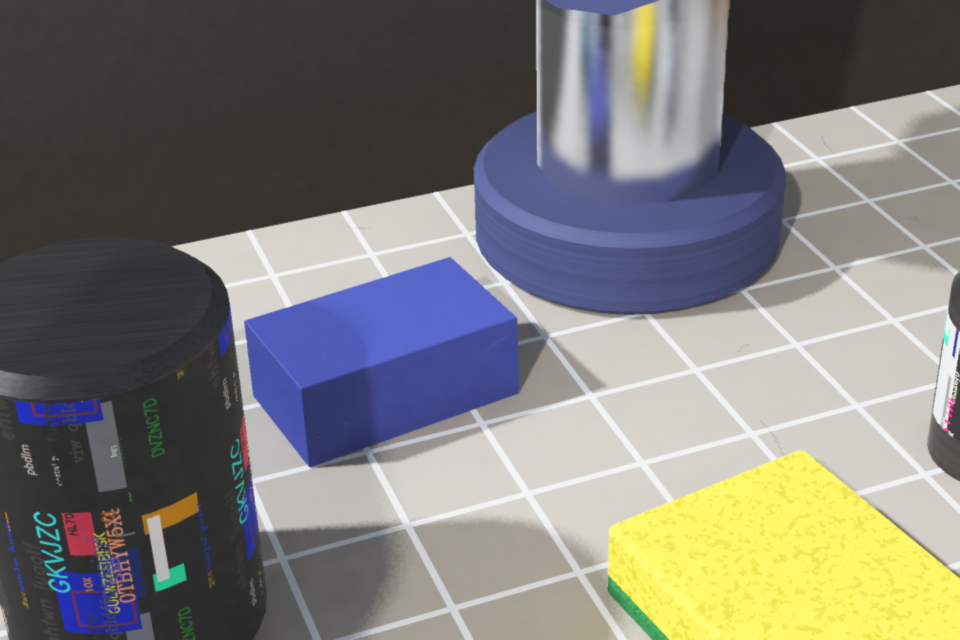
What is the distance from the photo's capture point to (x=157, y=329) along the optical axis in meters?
0.409

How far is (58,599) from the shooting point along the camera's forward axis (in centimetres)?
42.9

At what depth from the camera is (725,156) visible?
640 millimetres

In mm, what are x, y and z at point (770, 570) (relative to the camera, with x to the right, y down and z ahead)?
(80, 69, 455)

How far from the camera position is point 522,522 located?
1.685ft

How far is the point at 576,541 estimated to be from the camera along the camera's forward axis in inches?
19.90

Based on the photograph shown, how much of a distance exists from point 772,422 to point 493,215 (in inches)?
5.34

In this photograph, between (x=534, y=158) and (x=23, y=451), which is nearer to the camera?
(x=23, y=451)

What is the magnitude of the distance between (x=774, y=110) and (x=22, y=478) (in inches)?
21.77

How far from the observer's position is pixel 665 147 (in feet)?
1.963

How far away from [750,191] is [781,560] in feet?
0.643

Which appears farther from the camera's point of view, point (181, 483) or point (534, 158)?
point (534, 158)

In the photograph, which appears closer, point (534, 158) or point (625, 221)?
point (625, 221)

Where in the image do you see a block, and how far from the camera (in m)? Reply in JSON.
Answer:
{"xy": [382, 359], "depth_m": 0.534}

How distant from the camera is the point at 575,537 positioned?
19.96 inches

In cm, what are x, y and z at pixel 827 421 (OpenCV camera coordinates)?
(11.7, 3.4, 55.3)

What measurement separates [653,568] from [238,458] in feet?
0.388

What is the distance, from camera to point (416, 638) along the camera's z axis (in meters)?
0.472
